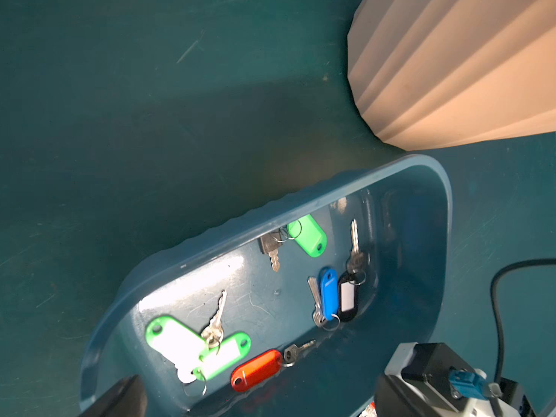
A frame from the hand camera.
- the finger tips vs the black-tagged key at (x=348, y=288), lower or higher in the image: lower
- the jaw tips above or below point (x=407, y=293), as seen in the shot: below
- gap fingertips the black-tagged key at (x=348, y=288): 6.9 inches
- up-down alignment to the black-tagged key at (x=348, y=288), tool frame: down 2.8 inches
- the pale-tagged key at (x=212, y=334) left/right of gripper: left
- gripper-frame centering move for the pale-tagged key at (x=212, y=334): left 1.5 inches; down 2.8 inches
